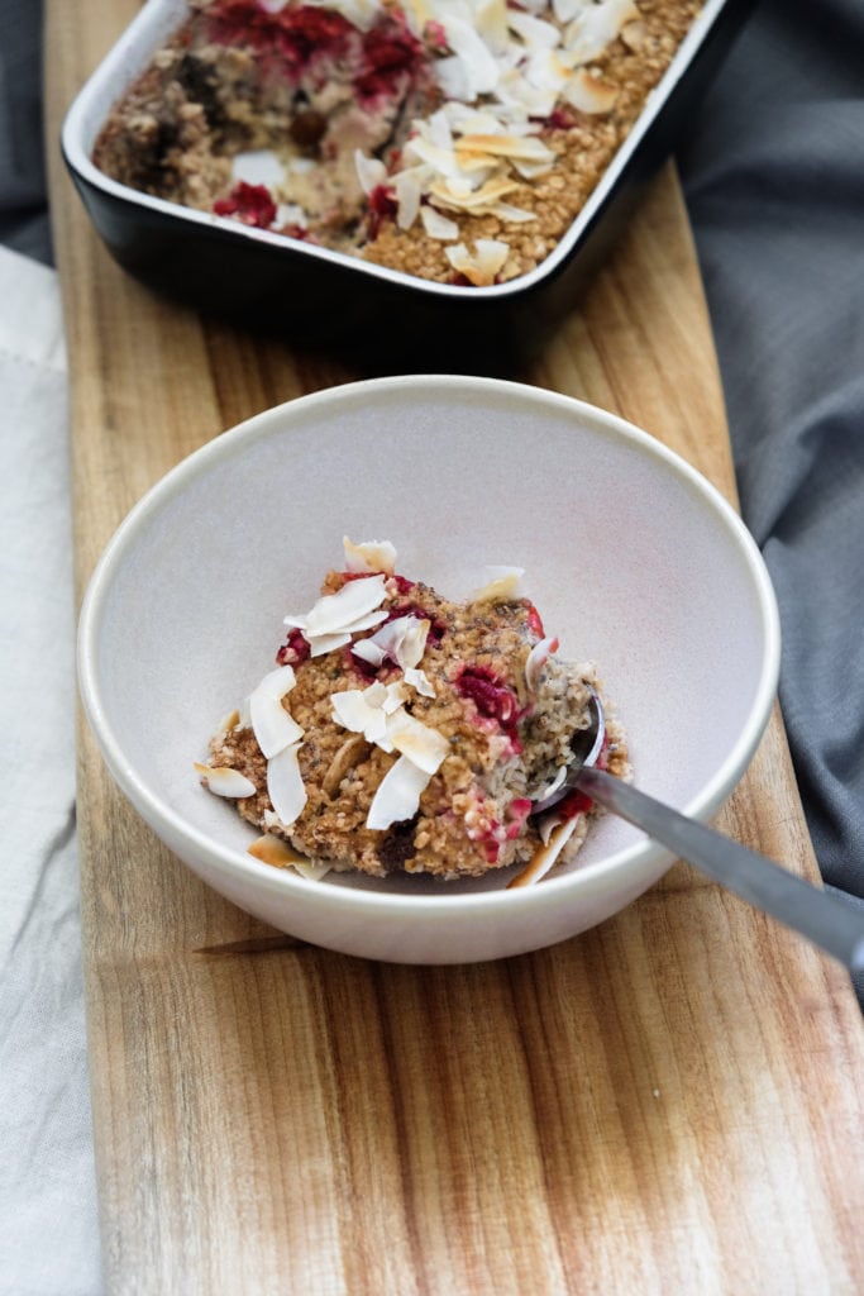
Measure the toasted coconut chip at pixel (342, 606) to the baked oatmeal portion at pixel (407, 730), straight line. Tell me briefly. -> Roughly 40 millimetres.
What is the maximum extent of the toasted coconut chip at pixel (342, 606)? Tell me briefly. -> Roughly 22 millimetres at its longest.
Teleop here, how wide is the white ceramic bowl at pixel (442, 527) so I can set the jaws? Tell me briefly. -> It measures about 162 millimetres.
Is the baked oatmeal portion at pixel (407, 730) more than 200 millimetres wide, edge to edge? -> no
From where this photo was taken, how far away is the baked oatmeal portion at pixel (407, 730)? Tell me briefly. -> I'd say 459 millimetres.
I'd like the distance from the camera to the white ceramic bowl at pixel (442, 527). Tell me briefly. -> It's about 528 millimetres away.
